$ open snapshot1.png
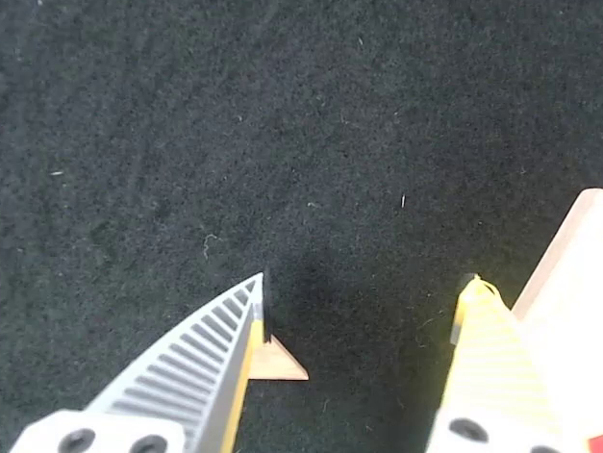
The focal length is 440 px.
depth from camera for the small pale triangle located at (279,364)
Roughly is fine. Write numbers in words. Fifteen centimetres
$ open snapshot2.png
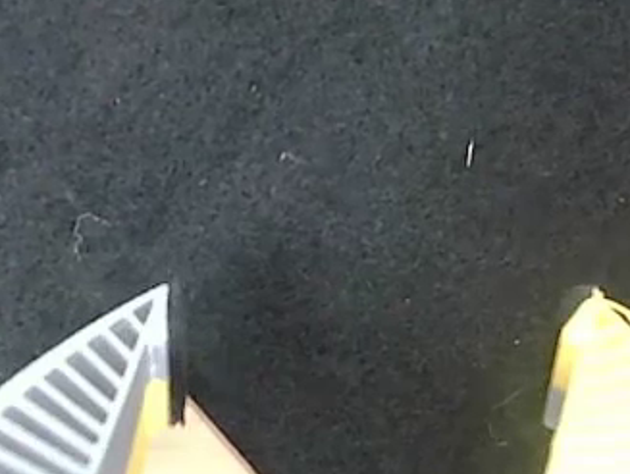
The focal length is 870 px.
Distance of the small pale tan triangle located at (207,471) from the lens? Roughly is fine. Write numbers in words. Fifteen centimetres
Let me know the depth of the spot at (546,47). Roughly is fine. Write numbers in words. Fifteen centimetres
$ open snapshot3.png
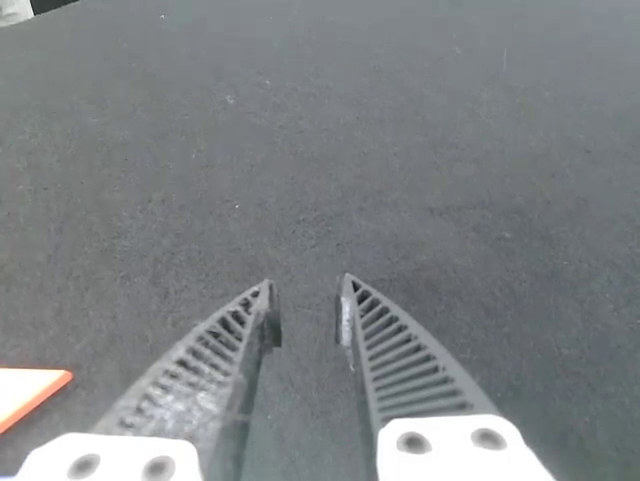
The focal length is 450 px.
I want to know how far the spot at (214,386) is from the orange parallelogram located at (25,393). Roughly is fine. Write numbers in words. Fourteen centimetres
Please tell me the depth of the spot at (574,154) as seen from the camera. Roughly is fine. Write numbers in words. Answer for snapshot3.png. Twenty-four centimetres
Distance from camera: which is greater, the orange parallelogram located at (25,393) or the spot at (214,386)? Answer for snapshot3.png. The orange parallelogram located at (25,393)
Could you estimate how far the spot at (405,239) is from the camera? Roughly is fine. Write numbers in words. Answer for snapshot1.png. Fifteen centimetres
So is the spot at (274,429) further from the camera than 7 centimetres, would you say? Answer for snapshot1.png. Yes
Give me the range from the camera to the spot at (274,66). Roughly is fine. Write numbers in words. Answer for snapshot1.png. Fourteen centimetres
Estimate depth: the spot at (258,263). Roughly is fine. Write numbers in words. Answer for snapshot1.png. Fifteen centimetres
